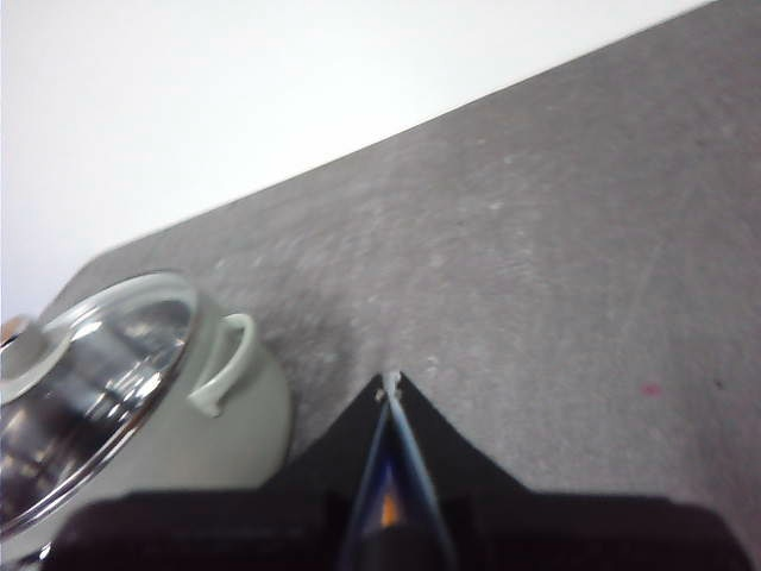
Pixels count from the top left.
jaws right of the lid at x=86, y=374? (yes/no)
yes

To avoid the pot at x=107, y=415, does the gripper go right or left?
right

